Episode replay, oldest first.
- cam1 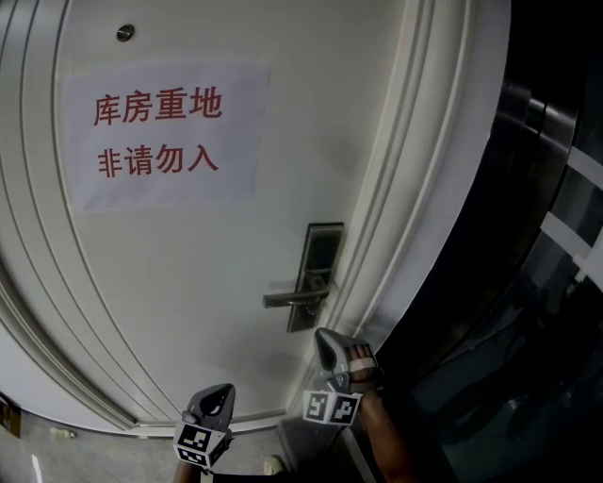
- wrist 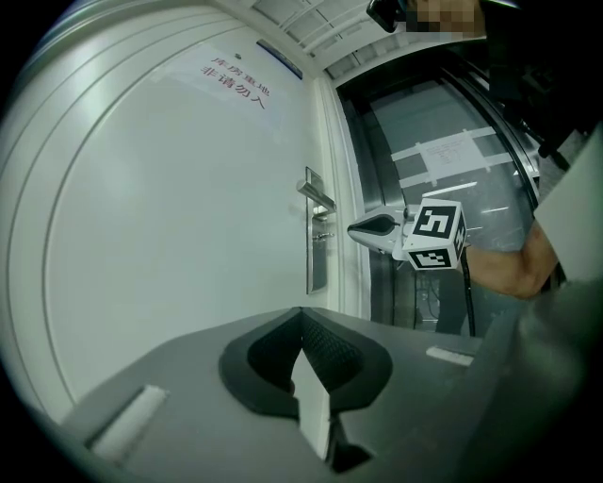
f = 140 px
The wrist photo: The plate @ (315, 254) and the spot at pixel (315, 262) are 0.8 inches apart.
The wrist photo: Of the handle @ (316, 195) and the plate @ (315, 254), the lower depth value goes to the handle.
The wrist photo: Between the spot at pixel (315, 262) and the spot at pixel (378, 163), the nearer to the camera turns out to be the spot at pixel (315, 262).
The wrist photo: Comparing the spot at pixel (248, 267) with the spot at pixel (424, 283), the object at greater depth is the spot at pixel (424, 283).
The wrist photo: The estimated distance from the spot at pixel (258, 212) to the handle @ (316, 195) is 4.7 inches.
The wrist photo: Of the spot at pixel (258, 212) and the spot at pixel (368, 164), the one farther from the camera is the spot at pixel (368, 164).
